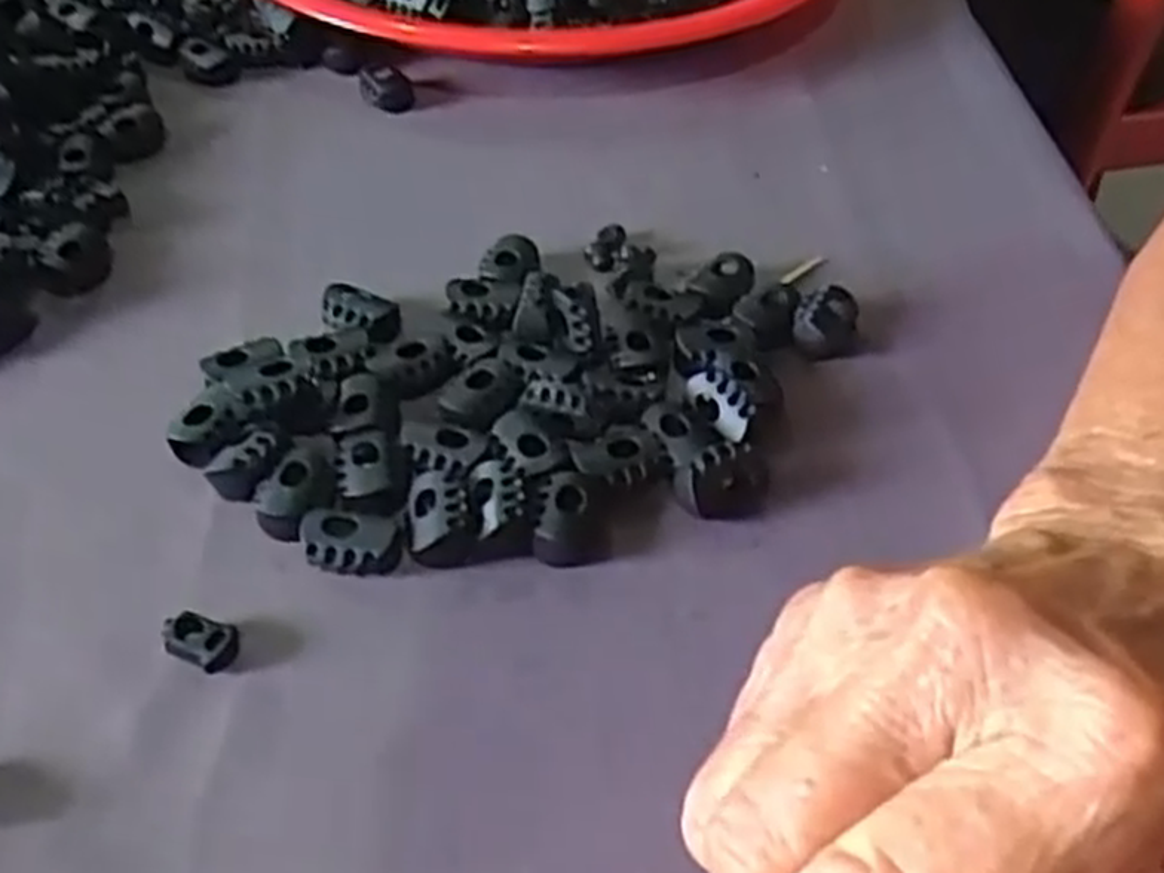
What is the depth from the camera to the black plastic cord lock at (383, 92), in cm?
40.9
